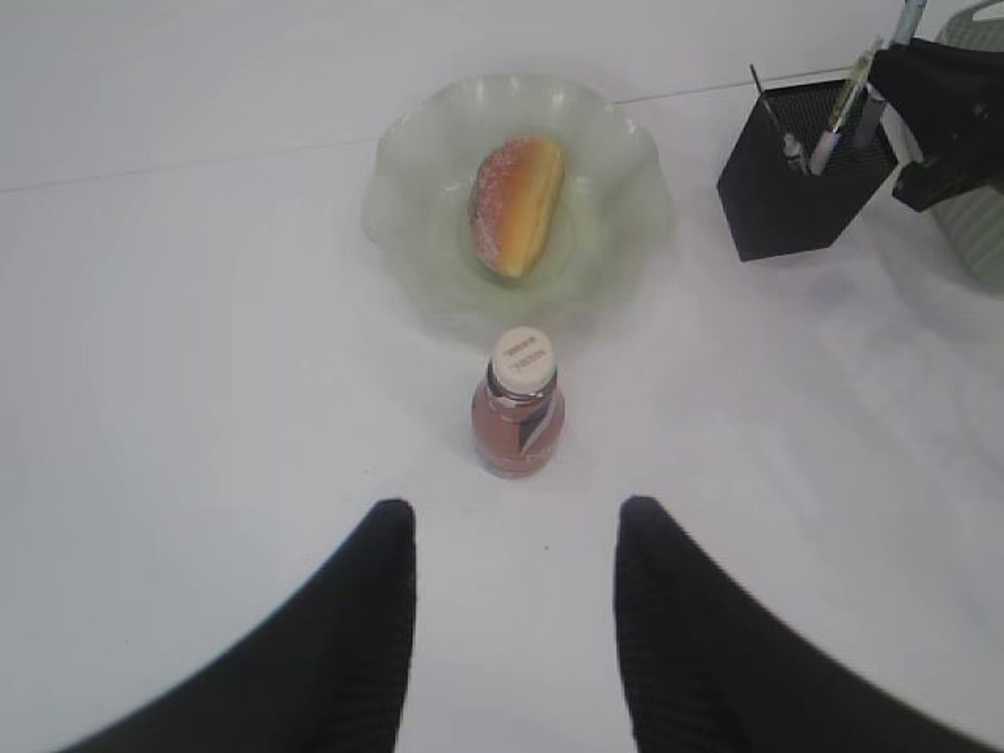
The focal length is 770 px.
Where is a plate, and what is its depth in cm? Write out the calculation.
Pixel: (612, 212)
Endpoints: (397, 278), (644, 128)
Apparent size = √((644 - 397)² + (278 - 128)²) = 289 px
Actual size ≈ 21.4 cm
Distance from the camera = focal length × actual size / apparent size = 770 × 21.4 / 289 = 57.0 cm
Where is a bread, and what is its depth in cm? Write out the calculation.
Pixel: (518, 187)
Endpoints: (472, 193), (551, 213)
Apparent size = √((551 - 472)² + (213 - 193)²) = 81 px
Actual size ≈ 5.8 cm
Distance from the camera = focal length × actual size / apparent size = 770 × 5.8 / 81 = 55.1 cm
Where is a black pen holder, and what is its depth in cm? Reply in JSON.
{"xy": [782, 210], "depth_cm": 52.1}
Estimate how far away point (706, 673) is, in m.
0.075
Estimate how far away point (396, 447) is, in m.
0.531
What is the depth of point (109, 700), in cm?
47.2
